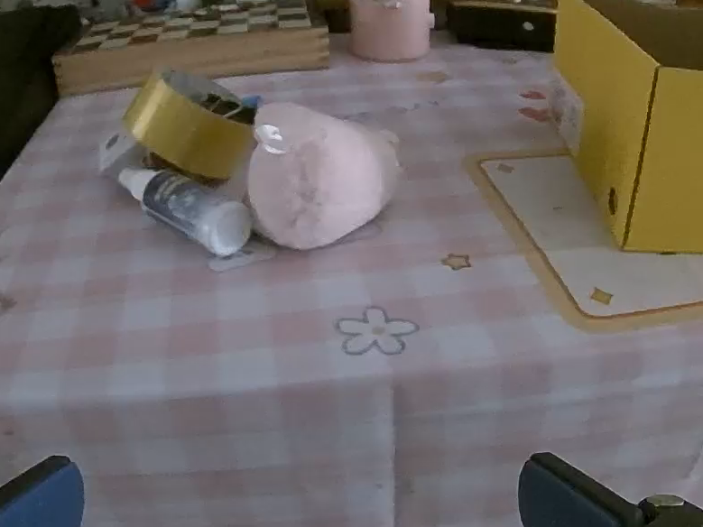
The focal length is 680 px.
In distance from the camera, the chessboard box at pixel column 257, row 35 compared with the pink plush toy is farther.
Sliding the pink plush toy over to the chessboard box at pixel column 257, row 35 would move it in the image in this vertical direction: up.
